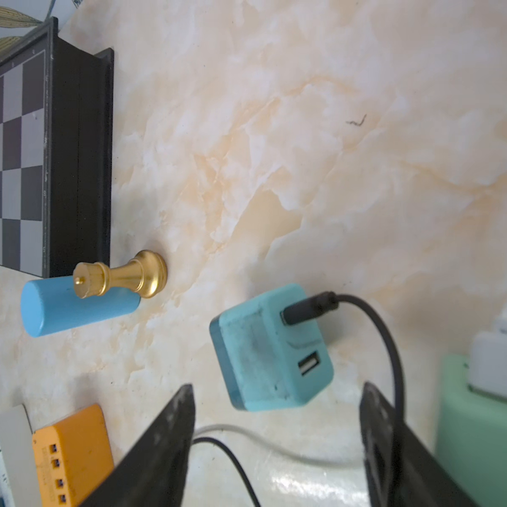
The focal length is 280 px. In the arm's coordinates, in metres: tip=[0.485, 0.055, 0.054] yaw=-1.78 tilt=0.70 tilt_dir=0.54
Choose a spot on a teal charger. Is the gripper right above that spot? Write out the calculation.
Teal charger: pixel (273, 356)
Spot straight below the gripper: (288, 395)
Error right in the image ≈ -0.006 m
Error up in the image ≈ 0.012 m
Image right, in the arm's axes = (cos(yaw), sin(yaw)) = (cos(-1.78), sin(-1.78)) = (-0.208, -0.978)
Image up, in the arm's axes = (-sin(yaw), cos(yaw)) = (0.978, -0.208)
Move = error right * image right + error up * image up = -0.006 * (-0.208, -0.978) + 0.012 * (0.978, -0.208) = (0.013, 0.003) m
Target = tip + move = (0.485, 0.055) + (0.013, 0.003) = (0.498, 0.058) m
Distance to move = sqrt(0.013^2 + 0.003^2) = 0.013 m
Lined up (within 0.02 m)? 0.013 < 0.02, so yes
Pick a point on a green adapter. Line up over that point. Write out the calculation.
Green adapter: pixel (501, 442)
Spot straight below the gripper: (288, 395)
Error right in the image ≈ 0.060 m
Error up in the image ≈ 0.007 m (as if seen from straight overhead; perspective puts the point's pixel below the landing spot)
Image right, in the arm's axes = (cos(yaw), sin(yaw)) = (cos(-1.78), sin(-1.78)) = (-0.208, -0.978)
Image up, in the arm's axes = (-sin(yaw), cos(yaw)) = (0.978, -0.208)
Move = error right * image right + error up * image up = 0.060 * (-0.208, -0.978) + 0.007 * (0.978, -0.208) = (-0.006, -0.060) m
Target = tip + move = (0.485, 0.055) + (-0.006, -0.060) = (0.479, -0.005) m
Distance to move = sqrt((-0.006)^2 + (-0.060)^2) = 0.060 m
Lined up before moving (within 0.02 m)? 0.060 >= 0.02, so no
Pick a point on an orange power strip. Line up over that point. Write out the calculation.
Orange power strip: pixel (70, 446)
Spot straight below the gripper: (288, 395)
Error right in the image ≈ -0.181 m
Error up in the image ≈ -0.082 m
Image right, in the arm's axes = (cos(yaw), sin(yaw)) = (cos(-1.78), sin(-1.78)) = (-0.208, -0.978)
Image up, in the arm's axes = (-sin(yaw), cos(yaw)) = (0.978, -0.208)
Move = error right * image right + error up * image up = -0.181 * (-0.208, -0.978) + (-0.082) * (0.978, -0.208) = (-0.043, 0.194) m
Target = tip + move = (0.485, 0.055) + (-0.043, 0.194) = (0.442, 0.249) m
Distance to move = sqrt((-0.043)^2 + 0.194^2) = 0.199 m
Lined up before moving (within 0.02 m)? 0.199 >= 0.02, so no
